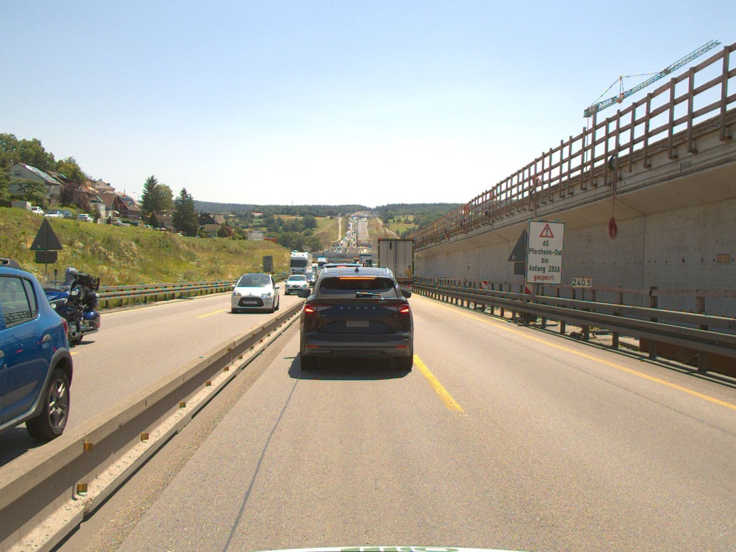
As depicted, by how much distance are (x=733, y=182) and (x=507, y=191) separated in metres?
21.8

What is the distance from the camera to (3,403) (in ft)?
18.3

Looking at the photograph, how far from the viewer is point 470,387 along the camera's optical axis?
1003cm

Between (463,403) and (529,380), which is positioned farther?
(529,380)

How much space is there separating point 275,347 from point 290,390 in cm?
601

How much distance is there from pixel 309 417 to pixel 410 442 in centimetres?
153

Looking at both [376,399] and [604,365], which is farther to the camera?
[604,365]

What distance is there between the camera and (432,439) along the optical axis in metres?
6.86

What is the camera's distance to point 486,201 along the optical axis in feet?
149

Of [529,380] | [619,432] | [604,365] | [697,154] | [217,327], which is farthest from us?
[217,327]

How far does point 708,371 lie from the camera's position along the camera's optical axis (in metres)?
12.2

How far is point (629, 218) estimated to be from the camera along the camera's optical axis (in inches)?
990

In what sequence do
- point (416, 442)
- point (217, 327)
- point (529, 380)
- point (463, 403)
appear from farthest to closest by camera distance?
point (217, 327)
point (529, 380)
point (463, 403)
point (416, 442)

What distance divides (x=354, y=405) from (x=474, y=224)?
4151 cm

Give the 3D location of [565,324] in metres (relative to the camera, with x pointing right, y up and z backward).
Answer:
(5.42, -1.27, -20.47)

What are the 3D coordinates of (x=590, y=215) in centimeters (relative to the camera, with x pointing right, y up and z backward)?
(824, 215, -2759)

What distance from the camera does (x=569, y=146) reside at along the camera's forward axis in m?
28.0

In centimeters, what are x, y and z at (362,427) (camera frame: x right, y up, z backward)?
(-6, -144, -740)

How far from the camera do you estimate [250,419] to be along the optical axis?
7814 mm

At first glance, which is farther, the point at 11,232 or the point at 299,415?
the point at 11,232

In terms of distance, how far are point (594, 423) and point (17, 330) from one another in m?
5.56

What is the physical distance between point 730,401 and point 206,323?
1652 centimetres

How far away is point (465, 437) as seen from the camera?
6.97 m
